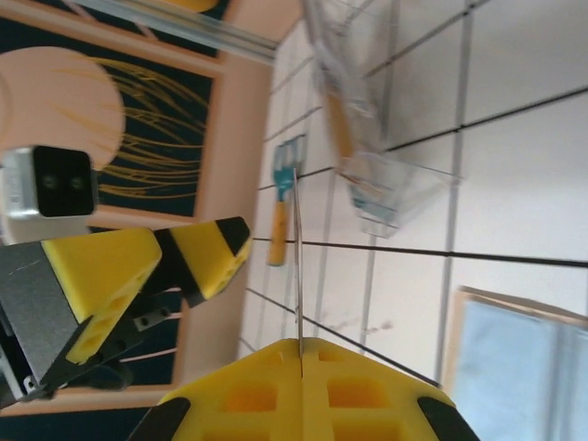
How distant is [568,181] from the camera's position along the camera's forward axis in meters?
0.210

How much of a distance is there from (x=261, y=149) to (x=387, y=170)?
0.540 m

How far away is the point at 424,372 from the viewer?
0.289 meters

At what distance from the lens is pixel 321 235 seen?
0.478 metres

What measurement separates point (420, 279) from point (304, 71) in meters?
0.434

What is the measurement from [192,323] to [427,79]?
0.643 metres

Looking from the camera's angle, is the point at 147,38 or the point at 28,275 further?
the point at 147,38

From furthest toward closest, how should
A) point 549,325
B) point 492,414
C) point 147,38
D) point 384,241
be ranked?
point 147,38 > point 384,241 > point 492,414 > point 549,325

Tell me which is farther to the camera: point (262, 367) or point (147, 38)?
point (147, 38)

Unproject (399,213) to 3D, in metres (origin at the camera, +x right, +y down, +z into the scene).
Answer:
(0.098, -0.007, 0.339)

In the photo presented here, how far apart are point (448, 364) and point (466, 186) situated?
13.3cm

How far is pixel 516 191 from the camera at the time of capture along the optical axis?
0.239m

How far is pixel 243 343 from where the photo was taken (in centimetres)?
71.2

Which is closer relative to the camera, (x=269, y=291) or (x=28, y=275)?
(x=28, y=275)

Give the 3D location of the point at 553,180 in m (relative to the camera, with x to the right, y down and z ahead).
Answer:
(0.155, -0.024, 0.218)

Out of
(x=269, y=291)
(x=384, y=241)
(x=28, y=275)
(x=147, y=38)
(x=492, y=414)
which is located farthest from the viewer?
(x=147, y=38)

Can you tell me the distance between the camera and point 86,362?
165 mm

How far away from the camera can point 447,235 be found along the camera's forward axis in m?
0.287

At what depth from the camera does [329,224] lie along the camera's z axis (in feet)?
1.523

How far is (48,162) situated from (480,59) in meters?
0.307

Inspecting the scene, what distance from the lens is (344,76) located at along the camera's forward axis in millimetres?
301

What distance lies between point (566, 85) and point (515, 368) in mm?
172

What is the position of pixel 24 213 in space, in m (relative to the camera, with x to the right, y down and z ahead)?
(-0.148, -0.004, 0.200)
